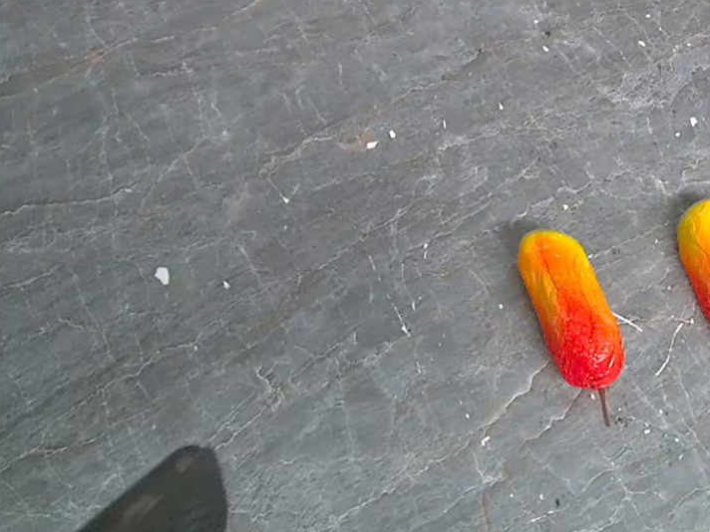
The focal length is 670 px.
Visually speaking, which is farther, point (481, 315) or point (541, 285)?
point (481, 315)

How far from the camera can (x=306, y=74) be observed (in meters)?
0.459

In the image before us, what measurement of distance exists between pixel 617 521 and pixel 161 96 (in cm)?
35.6

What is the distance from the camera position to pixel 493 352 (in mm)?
374

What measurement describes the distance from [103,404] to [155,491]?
31.5 cm

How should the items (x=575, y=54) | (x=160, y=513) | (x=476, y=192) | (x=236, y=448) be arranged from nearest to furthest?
(x=160, y=513) → (x=236, y=448) → (x=476, y=192) → (x=575, y=54)

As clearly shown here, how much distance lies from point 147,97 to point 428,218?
7.71 inches

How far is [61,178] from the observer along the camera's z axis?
17.79 inches

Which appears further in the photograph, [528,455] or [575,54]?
[575,54]

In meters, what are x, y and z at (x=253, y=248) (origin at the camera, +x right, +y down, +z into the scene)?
(-0.052, -0.013, 0.417)

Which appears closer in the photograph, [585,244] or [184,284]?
[585,244]

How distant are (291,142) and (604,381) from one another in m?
0.231

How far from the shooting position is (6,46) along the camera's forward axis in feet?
1.631

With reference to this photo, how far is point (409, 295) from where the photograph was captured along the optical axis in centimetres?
39.2

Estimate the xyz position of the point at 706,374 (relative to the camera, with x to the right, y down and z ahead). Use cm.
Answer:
(19.1, 5.9, 35.1)

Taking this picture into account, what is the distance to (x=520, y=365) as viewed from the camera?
36.9 cm

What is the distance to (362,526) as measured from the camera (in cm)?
35.7

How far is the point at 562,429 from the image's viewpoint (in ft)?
1.161

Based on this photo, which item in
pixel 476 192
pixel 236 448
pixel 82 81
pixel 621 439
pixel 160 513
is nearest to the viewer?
pixel 160 513

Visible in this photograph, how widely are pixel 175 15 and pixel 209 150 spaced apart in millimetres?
111

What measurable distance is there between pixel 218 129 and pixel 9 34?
0.528 feet

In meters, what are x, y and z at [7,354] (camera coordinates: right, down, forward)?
(-0.164, 0.034, 0.416)

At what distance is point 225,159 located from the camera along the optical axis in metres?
0.441
